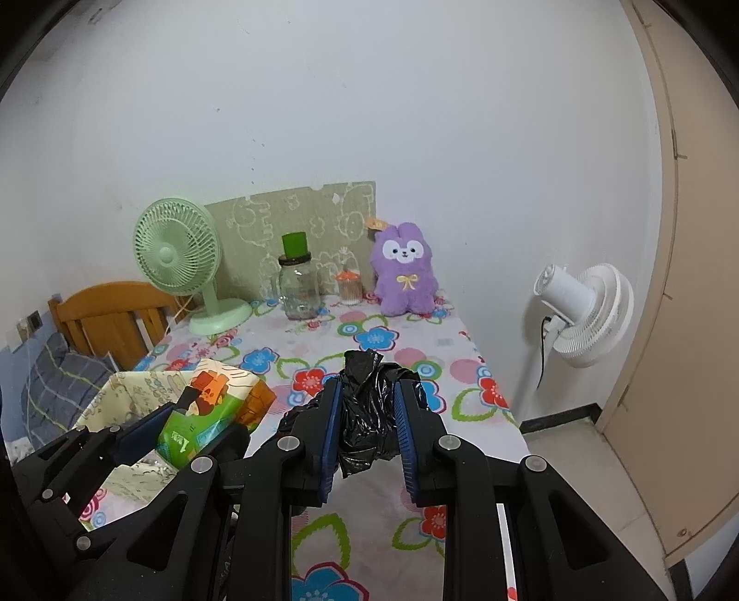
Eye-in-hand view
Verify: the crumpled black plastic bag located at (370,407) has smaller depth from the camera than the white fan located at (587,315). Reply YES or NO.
YES

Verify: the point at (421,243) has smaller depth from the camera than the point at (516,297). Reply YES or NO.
YES

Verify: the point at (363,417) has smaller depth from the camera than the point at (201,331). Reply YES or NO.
YES

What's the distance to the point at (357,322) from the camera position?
About 58.0 cm from the camera.

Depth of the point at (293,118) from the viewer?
It's roughly 53.1 cm from the lens.

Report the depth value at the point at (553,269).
About 56.0 cm from the camera.

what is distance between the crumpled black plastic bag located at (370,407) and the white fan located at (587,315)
Straight line: 67.2 cm.

